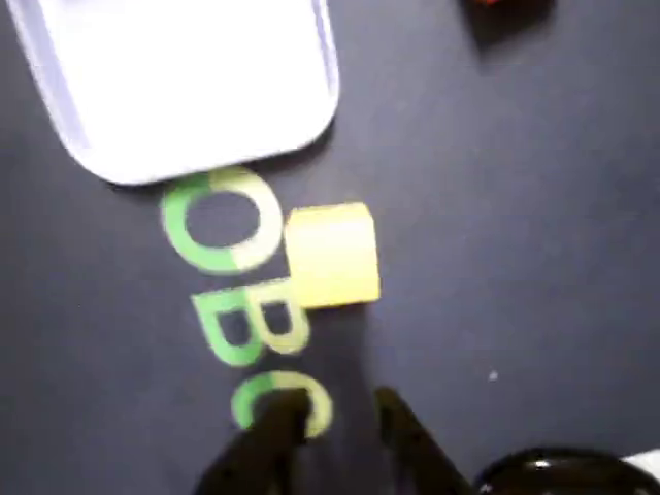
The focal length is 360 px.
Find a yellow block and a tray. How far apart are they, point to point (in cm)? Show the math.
Yellow block: pixel (330, 257), depth ≈ 9.1 cm
Tray: pixel (187, 93), depth ≈ 9.4 cm
Difference across the image ≈ 5.7 cm
Depth difference = 9.4 − 9.1 = 0.3 cm
Total distance = √(difference across the image² + depth difference²) = √(5.7² + 0.3²) = 5.7 cm
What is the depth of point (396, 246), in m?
0.112
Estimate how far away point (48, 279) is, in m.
0.114
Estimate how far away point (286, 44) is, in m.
0.090
